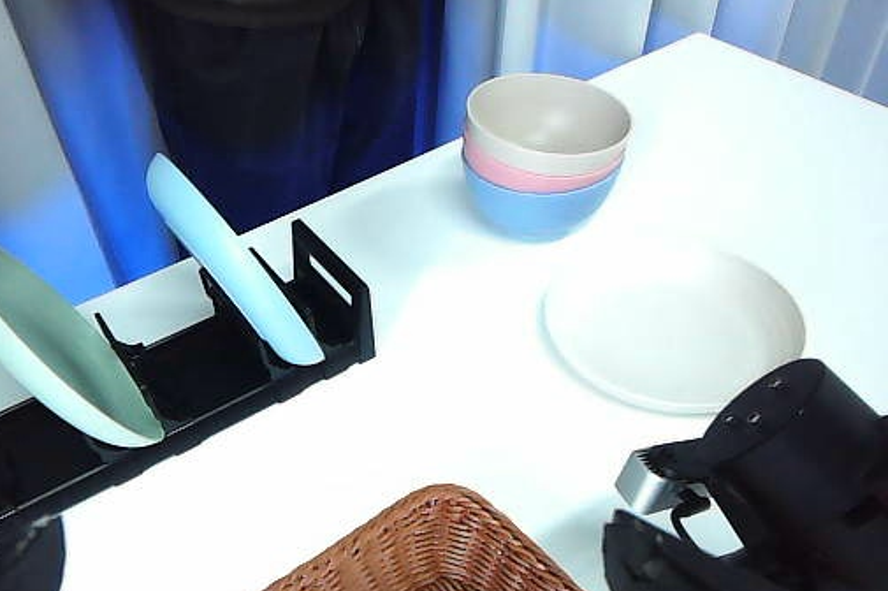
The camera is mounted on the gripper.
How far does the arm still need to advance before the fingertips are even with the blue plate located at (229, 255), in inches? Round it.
16 inches
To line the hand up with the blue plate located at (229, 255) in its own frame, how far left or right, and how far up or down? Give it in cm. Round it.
left 7 centimeters / down 4 centimeters
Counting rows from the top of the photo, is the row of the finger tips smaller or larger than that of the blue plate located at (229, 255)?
larger
